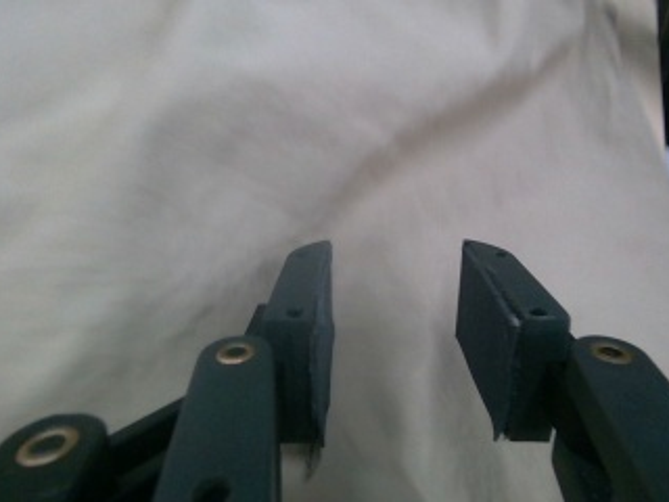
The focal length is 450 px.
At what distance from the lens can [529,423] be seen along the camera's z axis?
0.074m

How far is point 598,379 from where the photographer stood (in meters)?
0.060

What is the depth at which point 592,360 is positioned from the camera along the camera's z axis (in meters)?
0.064

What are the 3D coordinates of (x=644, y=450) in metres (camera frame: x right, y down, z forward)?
(0.035, 0.022, 0.049)

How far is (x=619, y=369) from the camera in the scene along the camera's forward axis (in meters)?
0.061

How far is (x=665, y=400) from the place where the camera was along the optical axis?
0.055 m

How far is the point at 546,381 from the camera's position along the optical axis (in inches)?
2.78

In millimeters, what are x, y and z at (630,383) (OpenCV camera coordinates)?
(40, 18, 59)

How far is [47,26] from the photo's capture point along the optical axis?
0.137m

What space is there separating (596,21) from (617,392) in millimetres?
305

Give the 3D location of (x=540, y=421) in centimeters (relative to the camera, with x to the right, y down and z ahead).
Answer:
(3.4, 2.8, 7.3)

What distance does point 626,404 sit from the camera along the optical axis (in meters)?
0.055

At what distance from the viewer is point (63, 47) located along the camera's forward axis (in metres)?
0.138
